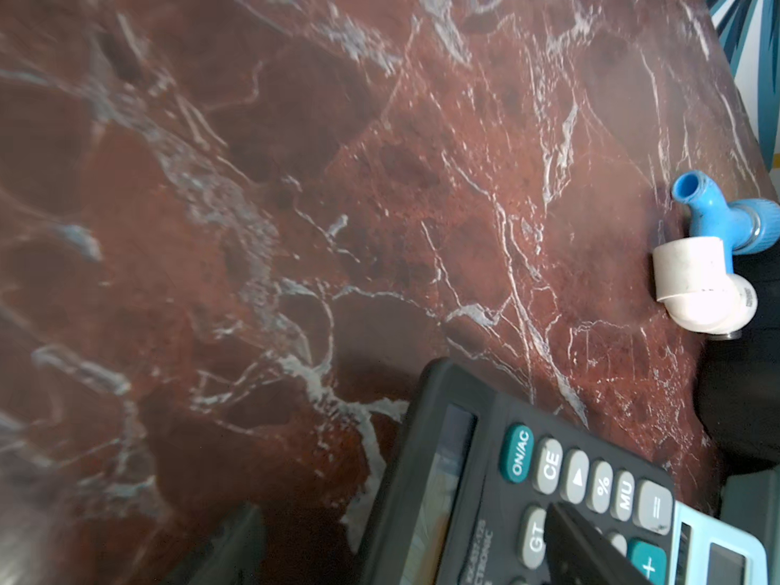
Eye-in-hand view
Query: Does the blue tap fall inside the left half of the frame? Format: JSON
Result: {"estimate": "no"}
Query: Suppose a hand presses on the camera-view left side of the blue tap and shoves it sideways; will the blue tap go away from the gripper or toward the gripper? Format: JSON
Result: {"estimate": "away from the gripper"}
